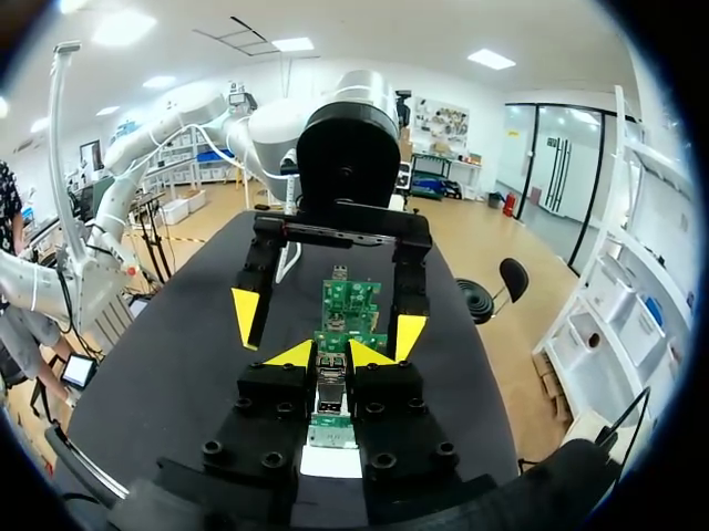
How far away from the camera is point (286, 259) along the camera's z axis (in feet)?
1.849

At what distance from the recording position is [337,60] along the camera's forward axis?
9.991 ft

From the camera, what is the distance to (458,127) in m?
3.526

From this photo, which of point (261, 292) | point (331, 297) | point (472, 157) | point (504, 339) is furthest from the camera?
point (472, 157)

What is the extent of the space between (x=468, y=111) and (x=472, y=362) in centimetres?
477.5

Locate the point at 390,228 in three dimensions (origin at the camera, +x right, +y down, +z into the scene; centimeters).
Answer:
(3.6, -2.2, 16.7)

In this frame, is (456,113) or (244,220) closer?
(244,220)

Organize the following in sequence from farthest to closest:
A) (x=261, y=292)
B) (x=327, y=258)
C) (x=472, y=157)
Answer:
(x=472, y=157)
(x=327, y=258)
(x=261, y=292)

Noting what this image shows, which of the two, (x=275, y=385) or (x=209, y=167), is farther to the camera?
(x=209, y=167)

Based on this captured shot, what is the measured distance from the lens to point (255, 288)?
0.146 meters

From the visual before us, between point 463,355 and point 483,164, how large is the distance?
15.938 ft

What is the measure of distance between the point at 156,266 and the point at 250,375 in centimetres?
196.3

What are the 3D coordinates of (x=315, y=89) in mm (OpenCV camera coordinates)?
(-460, -3052, 3371)

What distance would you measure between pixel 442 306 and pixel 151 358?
0.556m

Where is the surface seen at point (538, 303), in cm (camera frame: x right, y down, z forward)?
(178.2, 40.2, 152.1)

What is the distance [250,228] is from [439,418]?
0.695 m

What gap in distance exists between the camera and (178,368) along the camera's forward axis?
0.275 meters

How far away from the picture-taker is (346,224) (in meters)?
0.170

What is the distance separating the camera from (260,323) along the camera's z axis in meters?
0.146

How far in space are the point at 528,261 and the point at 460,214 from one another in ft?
4.478

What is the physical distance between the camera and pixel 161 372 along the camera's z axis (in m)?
0.260

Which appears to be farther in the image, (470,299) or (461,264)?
(461,264)

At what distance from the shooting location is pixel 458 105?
329.3 cm
